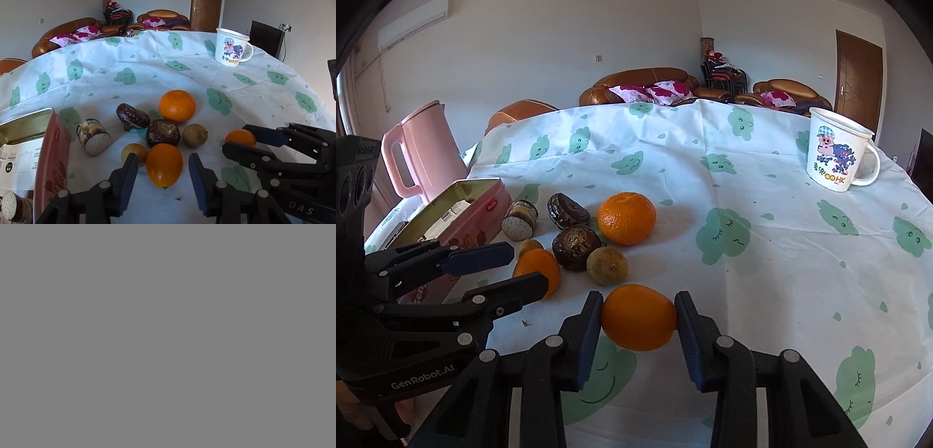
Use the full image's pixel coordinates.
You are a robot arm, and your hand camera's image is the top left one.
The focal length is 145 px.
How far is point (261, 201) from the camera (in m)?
0.055
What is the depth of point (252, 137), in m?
0.128
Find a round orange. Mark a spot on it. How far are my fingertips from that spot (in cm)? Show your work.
Where the fingertips would meet: pixel (162, 158), depth ≈ 13.1 cm
Round orange: pixel (177, 106), depth ≈ 17.4 cm
Forward = object depth - fingertip depth = 17.4 - 13.1 = 4.3 cm
Right of the fingertips ≈ 1.8 cm
Down from the fingertips ≈ -5.2 cm
Total distance = √(forward² + right² + down²) = √(4.3² + 1.8² + (-5.2)²) = 7.0 cm
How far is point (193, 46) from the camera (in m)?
0.387
